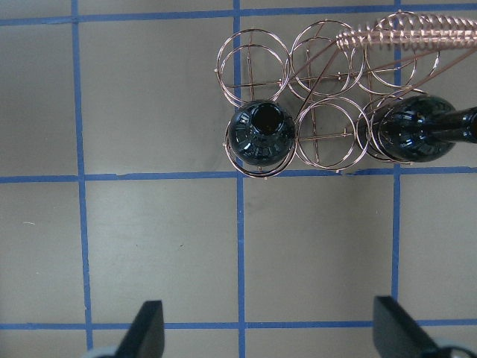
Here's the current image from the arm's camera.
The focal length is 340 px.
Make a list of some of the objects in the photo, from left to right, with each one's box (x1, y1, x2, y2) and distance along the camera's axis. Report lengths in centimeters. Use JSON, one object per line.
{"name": "dark glass bottle", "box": [228, 101, 295, 166], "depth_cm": 27.2}
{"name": "dark glass bottle", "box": [372, 95, 477, 162], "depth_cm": 34.0}

